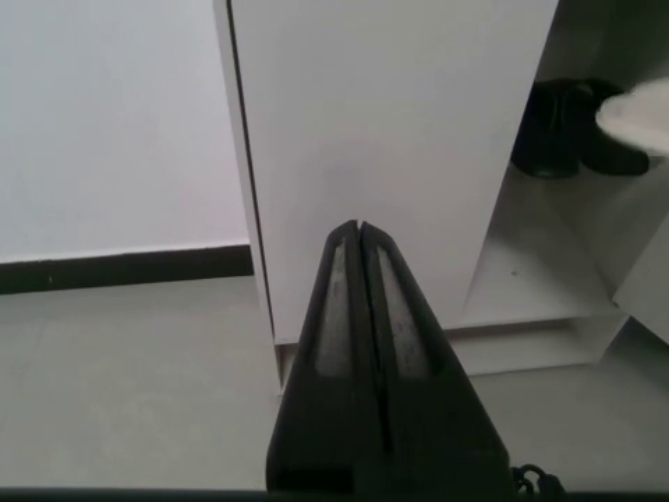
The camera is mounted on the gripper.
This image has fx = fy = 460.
* **more distant: the point at (326,39) or the point at (337,169):** The point at (337,169)
* **the point at (201,229) depth value:** 671 millimetres
* **the point at (257,438) observed depth:** 549 millimetres
* **depth to the point at (590,393):** 601 millimetres
* **farther object (the point at (152,250) | the point at (21,186)):** The point at (152,250)
* **the point at (152,250)–the point at (590,393) distance:** 642 millimetres
* **the point at (21,186) / the point at (257,438) distance:** 449 millimetres
